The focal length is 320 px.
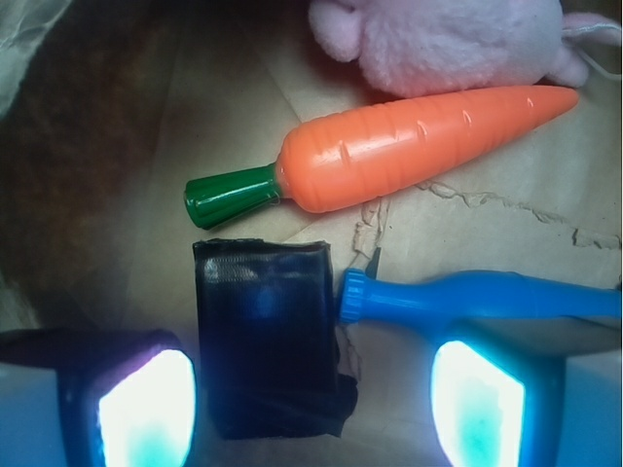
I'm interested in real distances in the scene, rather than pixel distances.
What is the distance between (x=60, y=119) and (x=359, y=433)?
0.524 feet

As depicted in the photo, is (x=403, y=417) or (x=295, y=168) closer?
(x=295, y=168)

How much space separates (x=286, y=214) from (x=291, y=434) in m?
0.085

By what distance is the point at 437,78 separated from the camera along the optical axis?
9.2 cm

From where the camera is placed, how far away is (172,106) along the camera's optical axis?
126mm

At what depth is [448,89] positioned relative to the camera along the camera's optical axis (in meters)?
0.095

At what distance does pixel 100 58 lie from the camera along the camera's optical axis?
4.06 inches

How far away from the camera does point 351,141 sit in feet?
0.311

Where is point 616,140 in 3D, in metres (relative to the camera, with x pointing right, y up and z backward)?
(0.130, 0.039, -0.115)

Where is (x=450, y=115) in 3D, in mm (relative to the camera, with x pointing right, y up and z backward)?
(46, 36, -93)

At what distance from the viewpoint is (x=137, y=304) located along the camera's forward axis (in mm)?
132

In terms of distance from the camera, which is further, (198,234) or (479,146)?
(198,234)

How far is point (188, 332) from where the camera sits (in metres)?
0.132

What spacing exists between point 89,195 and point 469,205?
0.143 metres

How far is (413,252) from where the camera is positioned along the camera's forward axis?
12.4cm

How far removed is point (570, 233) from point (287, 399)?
128mm

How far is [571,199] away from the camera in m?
0.119

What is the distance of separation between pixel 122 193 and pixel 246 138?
0.053 m

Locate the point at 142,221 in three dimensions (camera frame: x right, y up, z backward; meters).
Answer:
(-0.062, 0.006, -0.128)

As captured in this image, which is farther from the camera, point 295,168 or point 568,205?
point 568,205

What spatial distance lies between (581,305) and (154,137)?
167 mm
